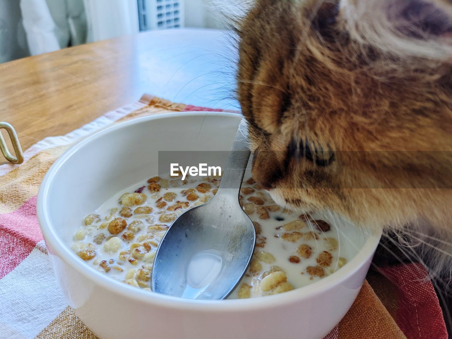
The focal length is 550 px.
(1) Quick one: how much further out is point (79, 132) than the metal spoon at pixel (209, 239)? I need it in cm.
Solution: 9.3 centimetres
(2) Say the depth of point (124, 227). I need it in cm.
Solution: 26.4 centimetres
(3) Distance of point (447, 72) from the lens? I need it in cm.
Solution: 19.1 centimetres
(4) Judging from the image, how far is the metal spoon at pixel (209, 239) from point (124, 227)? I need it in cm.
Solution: 4.1 centimetres
